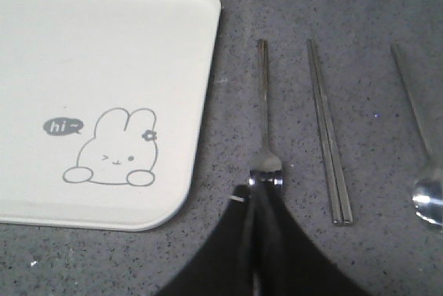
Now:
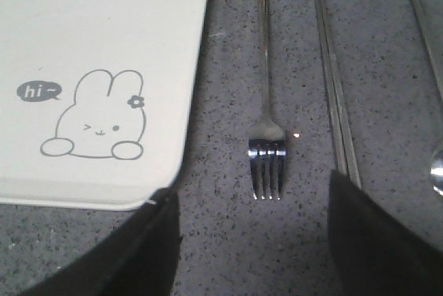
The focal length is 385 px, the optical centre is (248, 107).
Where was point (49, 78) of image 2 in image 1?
[72, 115]
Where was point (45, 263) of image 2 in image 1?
[64, 279]
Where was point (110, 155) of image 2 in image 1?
[125, 182]
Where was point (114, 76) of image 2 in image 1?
[130, 114]
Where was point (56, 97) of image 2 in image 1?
[78, 132]
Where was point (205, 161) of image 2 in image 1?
[210, 187]
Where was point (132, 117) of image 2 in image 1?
[145, 149]
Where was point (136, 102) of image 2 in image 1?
[149, 136]
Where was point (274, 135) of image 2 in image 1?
[272, 165]
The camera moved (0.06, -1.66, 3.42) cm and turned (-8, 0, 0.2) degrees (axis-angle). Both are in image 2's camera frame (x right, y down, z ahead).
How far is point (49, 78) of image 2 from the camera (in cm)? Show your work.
Same point in image 1: (72, 115)
Lens distortion: small
With the camera's turn undone = (72, 115) rotated by (8, 0, -0.2) degrees = (71, 62)
Disparity in x = 71 − 49 = 22 px
Pixels from centre = 71 − 248 = -177 px
Depth = (focal length × move right − pixels from centre × move ahead) / disparity = (385 × 0.06 − (-177) × 3.42) / 22 = (23.1 − (-605.34)) / 22 = 628.44 / 22 = 28.6 cm
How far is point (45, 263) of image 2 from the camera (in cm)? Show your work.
Same point in image 1: (64, 279)
Lens distortion: small
With the camera's turn undone = (64, 279) rotated by (8, 0, -0.2) degrees = (74, 219)
Disparity in y = 219 − 263 = -44 px
Pixels from centre = 219 − 107 = 112 px
Depth = (focal length × move down − pixels from centre × move ahead) / disparity = (385 × (-1.66) − 112 × 3.42) / (-44) = (-639.1 − 383.04) / (-44) = -1022.14 / (-44) = 23.2 cm
